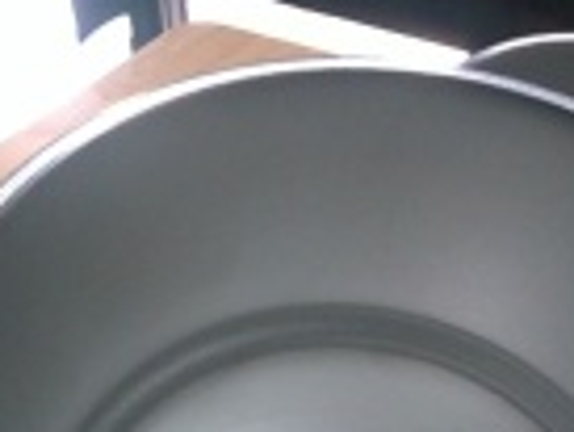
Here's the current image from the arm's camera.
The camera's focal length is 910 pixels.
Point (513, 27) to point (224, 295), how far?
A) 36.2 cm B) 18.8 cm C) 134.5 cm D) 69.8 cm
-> C
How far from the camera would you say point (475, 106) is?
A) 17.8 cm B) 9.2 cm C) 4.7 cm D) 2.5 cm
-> B
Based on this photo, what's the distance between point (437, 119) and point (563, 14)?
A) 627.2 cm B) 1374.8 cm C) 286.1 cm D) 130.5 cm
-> D
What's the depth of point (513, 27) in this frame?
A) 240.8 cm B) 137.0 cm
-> B
